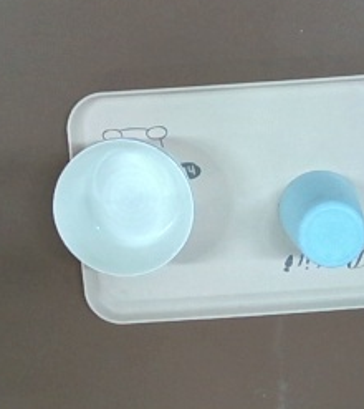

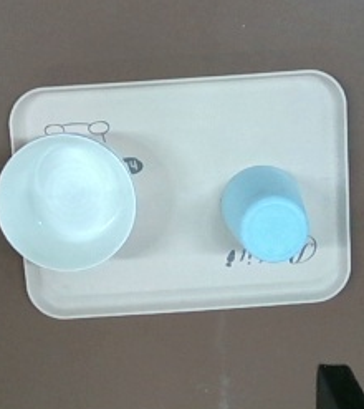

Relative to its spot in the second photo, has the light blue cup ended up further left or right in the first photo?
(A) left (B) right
B

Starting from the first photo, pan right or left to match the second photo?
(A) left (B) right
B

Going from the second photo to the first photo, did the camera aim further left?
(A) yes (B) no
A

